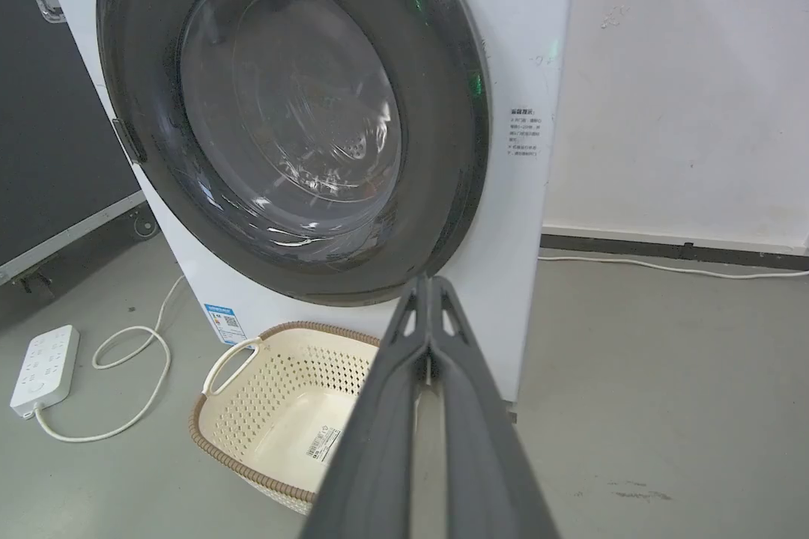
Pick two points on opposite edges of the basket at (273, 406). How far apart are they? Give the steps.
Actual size ≈ 25.3 cm
Endpoints: (243, 478), (309, 323)
Size in pixels = √((309 - 243)² + (478 - 323)²) = 168 px
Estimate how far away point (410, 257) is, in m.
0.45
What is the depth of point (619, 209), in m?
0.92
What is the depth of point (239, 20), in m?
0.40
